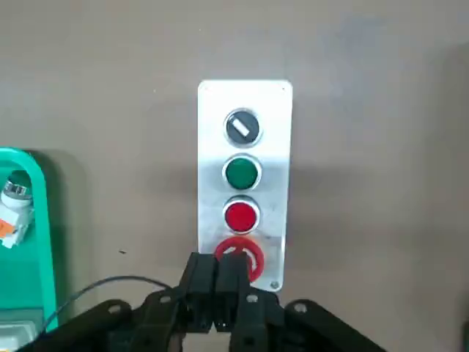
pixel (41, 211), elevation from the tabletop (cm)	2.7
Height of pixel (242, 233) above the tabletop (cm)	7.6
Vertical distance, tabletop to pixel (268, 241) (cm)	6.8
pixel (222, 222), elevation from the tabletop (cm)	7.0
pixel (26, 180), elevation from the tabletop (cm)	1.8
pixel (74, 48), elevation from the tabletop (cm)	0.0
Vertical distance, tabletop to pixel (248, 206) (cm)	7.7
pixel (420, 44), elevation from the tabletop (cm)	0.0
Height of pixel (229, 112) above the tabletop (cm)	7.7
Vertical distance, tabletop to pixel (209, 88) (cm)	6.7
